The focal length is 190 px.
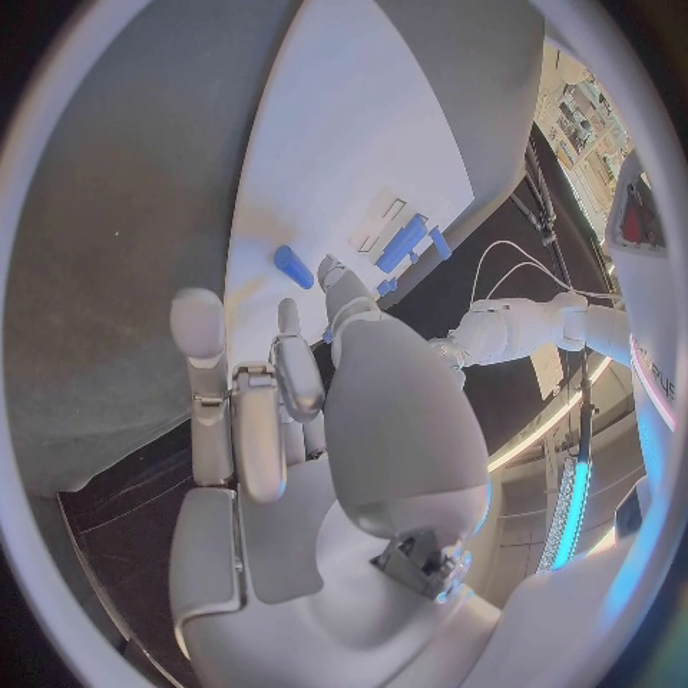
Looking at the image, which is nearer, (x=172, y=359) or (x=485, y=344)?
(x=172, y=359)

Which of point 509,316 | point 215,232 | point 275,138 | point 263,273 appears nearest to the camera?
point 275,138

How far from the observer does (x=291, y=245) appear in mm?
130

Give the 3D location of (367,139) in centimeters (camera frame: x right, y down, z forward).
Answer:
(1.8, -9.4, 8.8)

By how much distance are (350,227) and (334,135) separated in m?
0.08

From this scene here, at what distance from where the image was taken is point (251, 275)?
12.8 cm

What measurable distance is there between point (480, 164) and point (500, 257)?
0.59 m

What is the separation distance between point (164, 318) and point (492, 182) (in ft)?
1.66

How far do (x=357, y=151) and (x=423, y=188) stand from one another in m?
0.11

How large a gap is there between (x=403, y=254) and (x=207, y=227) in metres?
0.17

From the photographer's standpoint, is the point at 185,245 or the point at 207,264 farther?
the point at 207,264

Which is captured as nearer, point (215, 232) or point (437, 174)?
point (215, 232)

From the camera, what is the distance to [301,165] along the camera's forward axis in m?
0.08

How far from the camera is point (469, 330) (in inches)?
13.10

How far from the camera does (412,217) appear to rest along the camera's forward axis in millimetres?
162

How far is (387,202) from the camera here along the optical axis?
13.9 cm

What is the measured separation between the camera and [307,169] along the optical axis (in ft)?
0.28

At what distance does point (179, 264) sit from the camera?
84mm

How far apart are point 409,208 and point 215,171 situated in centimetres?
15.1

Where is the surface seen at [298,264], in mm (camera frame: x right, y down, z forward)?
(-28, -46, 136)

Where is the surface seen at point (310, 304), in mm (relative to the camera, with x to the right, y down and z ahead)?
(-32, -38, 233)

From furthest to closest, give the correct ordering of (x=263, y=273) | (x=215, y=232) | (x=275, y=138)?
(x=263, y=273)
(x=215, y=232)
(x=275, y=138)

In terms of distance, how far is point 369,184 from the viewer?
121 mm
